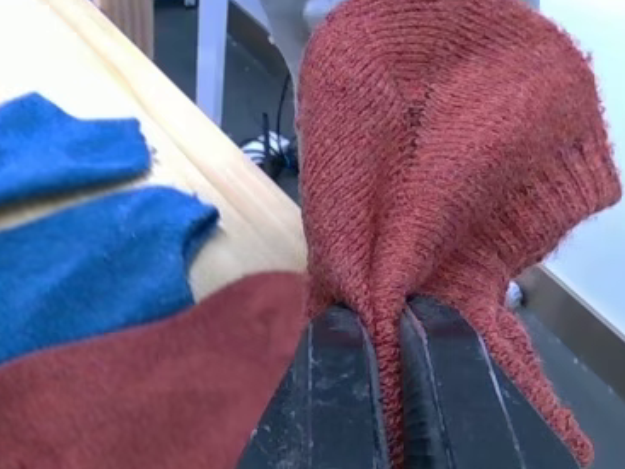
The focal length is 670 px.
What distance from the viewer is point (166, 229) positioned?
0.340 meters

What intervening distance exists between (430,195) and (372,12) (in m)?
0.034

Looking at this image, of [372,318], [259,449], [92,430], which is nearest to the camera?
[259,449]

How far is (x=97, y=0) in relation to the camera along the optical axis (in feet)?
1.733

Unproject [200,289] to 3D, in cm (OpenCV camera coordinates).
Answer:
(-5.5, 2.6, 32.3)

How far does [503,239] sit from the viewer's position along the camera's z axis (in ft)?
0.387

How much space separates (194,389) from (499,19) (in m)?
0.201

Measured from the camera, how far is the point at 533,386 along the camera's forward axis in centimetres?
11.9

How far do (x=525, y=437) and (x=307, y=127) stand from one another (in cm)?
6.4

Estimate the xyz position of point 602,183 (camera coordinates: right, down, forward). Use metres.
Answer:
(0.055, -0.010, 0.124)

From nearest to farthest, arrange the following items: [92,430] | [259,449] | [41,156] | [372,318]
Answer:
[259,449], [372,318], [92,430], [41,156]

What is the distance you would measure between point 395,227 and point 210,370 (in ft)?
0.634

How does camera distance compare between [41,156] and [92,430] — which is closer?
[92,430]

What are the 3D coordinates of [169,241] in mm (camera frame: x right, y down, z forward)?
(-72, 3, 334)

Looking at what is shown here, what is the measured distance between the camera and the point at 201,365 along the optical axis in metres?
0.283

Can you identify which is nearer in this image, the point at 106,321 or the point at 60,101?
the point at 106,321

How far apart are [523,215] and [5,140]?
1.118ft

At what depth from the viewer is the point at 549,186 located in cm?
11.9

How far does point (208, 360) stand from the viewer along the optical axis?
28.5 cm

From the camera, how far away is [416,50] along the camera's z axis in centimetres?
11.6

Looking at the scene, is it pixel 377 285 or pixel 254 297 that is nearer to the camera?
pixel 377 285

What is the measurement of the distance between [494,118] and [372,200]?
0.027 meters

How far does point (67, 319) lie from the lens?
0.953ft
